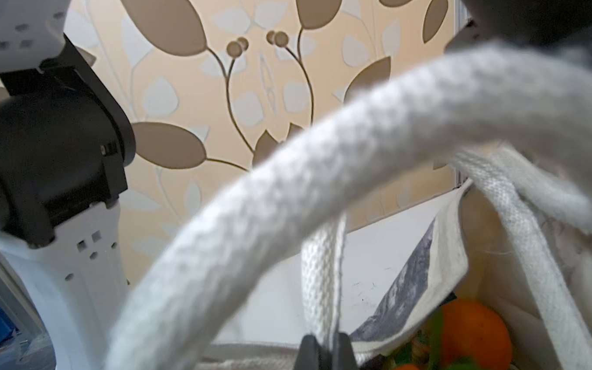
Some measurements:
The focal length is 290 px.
which farther the surface at (366, 37) vs the surface at (84, 162) = surface at (366, 37)
the surface at (395, 5) depth value (centimeters) = 60.6
the surface at (75, 92) distance to camera (centimeters) = 21.7
camera-to-surface at (182, 203) distance (centimeters) = 63.9
